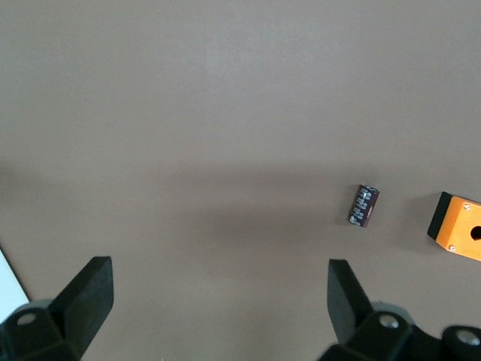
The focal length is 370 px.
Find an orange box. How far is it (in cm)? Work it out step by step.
Pixel: (470, 228)
Endpoints: (458, 254), (477, 202)
Span in pixels = √((477 - 458)² + (254 - 202)²) = 55 px
True span ≈ 8.2 cm
Distance from the camera = focal length · true span / span in pixels = 370 · 8.2 / 55 = 55.2 cm
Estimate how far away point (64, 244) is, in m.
0.620
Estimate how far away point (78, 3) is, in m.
0.578
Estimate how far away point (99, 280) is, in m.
0.136
